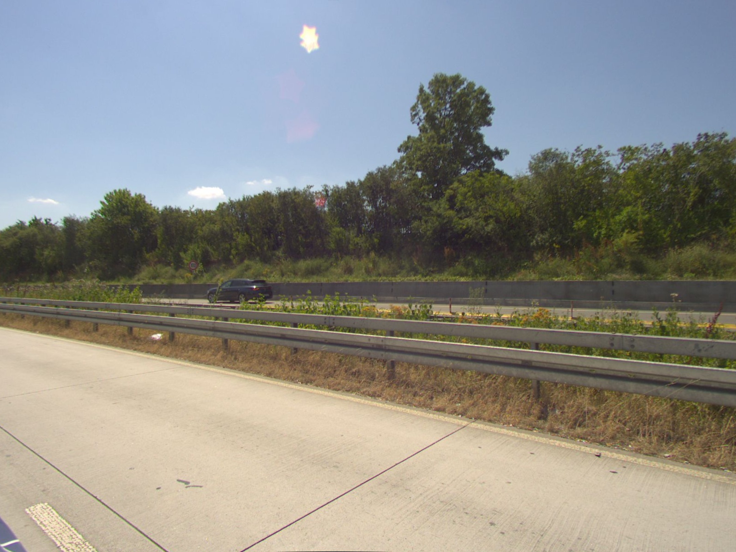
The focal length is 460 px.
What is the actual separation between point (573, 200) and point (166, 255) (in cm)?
3320

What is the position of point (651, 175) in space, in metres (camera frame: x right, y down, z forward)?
(12.97, -4.51, 22.03)

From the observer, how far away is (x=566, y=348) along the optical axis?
598 centimetres

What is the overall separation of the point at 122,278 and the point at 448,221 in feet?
102

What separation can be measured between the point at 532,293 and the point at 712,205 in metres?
7.98

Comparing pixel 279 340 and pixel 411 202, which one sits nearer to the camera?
pixel 279 340

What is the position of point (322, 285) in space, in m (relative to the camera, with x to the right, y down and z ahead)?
(-2.67, 0.55, 26.81)

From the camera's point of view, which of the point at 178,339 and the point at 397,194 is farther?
the point at 397,194

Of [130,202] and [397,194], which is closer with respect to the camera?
[397,194]

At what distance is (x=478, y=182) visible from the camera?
25.1 metres

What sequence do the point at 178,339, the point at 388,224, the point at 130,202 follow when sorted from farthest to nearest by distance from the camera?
the point at 130,202 > the point at 388,224 > the point at 178,339

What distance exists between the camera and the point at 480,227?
898 inches

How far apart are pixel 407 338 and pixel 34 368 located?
6.39 meters

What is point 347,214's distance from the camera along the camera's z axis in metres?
32.4

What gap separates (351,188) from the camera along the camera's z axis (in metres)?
30.2

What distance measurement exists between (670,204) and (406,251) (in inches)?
515

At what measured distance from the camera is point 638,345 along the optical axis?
15.3ft

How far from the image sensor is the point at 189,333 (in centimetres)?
906

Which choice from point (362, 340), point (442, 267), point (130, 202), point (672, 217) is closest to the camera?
point (362, 340)

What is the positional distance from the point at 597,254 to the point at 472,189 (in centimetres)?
713

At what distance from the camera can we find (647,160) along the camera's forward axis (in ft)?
74.7

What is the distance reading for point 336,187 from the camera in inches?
1292

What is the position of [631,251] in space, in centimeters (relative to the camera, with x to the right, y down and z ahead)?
(1081, -96, 1970)
